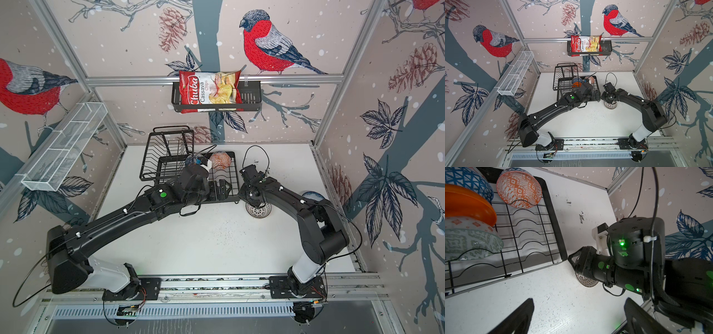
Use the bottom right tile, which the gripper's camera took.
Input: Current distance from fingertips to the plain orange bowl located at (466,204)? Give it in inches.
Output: 11.4 inches
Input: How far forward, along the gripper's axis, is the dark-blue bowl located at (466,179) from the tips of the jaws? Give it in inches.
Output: 7.2 inches
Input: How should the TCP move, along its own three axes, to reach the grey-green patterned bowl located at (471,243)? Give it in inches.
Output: left: 8.4 inches, up: 0.4 inches, forward: 4.5 inches
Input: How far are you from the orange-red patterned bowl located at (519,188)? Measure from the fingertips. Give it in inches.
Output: 14.7 inches
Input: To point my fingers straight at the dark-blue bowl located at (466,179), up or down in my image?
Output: up
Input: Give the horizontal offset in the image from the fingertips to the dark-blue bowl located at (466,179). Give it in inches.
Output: left: 9.3 inches
